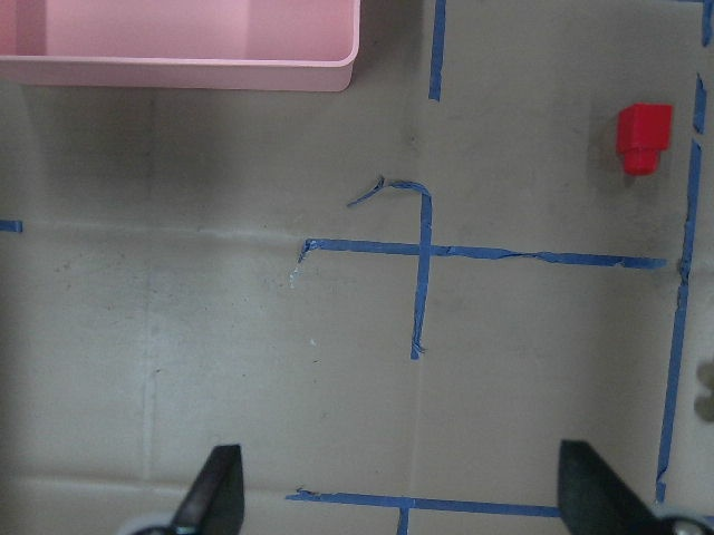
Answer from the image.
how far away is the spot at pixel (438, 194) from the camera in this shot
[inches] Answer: 18.4
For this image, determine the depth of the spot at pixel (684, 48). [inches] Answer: 18.0
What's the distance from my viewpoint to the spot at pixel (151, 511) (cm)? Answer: 49.4
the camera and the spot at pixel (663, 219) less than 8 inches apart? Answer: No.
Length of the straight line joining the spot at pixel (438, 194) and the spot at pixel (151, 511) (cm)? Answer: 40.7
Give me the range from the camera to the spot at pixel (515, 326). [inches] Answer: 18.7
